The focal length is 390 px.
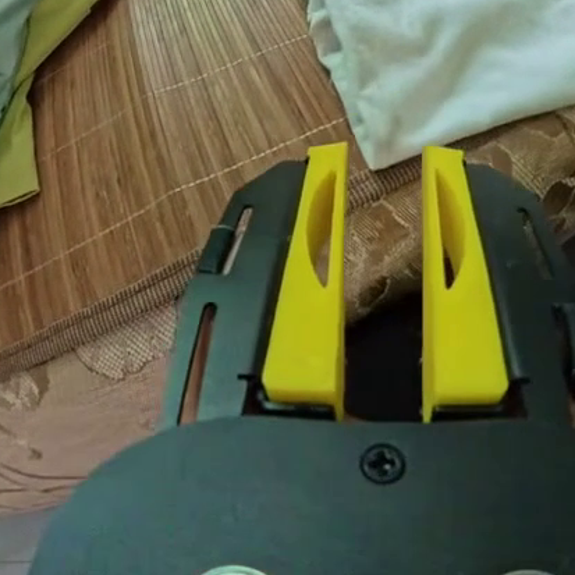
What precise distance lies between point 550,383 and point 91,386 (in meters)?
0.29

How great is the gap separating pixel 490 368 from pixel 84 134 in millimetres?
331

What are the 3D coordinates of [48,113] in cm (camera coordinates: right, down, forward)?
(-22.3, -13.3, 30.2)

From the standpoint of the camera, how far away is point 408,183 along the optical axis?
24.7 centimetres

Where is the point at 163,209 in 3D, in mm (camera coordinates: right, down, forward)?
(-85, -48, 263)

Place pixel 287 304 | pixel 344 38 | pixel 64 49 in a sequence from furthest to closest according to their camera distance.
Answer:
pixel 64 49 > pixel 344 38 > pixel 287 304

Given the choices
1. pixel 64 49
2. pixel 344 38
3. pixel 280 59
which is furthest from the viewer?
pixel 64 49

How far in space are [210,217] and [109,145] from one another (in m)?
0.11

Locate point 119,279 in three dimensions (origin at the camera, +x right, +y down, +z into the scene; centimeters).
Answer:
(-11.5, 0.0, 26.5)

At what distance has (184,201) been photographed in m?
0.26

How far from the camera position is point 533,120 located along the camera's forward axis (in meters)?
0.24

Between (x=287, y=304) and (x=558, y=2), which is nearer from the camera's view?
(x=287, y=304)

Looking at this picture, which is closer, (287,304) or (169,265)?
(287,304)

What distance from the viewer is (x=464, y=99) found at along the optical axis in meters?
0.24

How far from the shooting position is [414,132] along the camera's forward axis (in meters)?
0.24

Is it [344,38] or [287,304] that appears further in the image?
[344,38]

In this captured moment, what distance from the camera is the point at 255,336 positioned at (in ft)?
0.26

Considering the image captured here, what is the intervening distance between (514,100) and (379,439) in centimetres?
27.7

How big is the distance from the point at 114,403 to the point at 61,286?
8.8 cm

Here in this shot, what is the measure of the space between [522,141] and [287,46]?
204mm

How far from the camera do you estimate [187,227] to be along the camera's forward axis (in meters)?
0.26

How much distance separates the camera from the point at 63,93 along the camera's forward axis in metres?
0.30

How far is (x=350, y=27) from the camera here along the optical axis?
235mm
